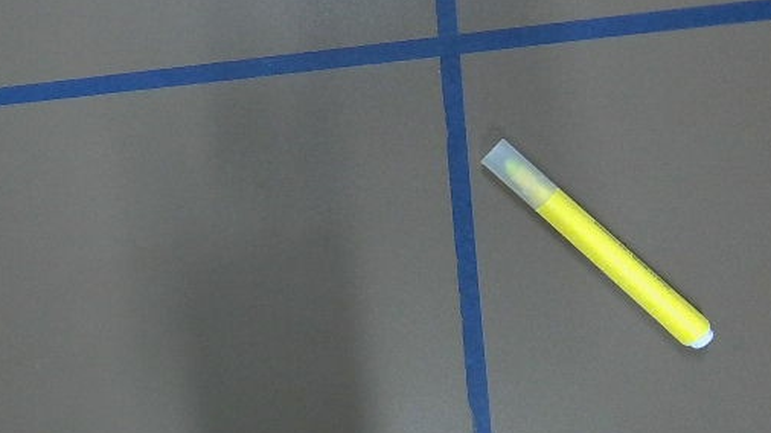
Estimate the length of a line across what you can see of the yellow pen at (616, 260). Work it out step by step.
Actual span ~ 13.3 cm
Endpoints: (492, 149), (708, 343)
Apparent span = sqrt((708 - 492)**2 + (343 - 149)**2) = 290 px
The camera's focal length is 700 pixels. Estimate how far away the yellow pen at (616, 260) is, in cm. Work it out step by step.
Distance from the camera = focal length * actual span / apparent span = 700 * 13.3 / 290 = 32.1 cm
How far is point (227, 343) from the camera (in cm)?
36.8
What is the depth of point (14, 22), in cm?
38.8
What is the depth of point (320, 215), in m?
0.362
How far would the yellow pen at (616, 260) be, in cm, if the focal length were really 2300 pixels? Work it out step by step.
Distance from the camera = focal length * actual span / apparent span = 2300 * 13.3 / 290 = 105.5 cm
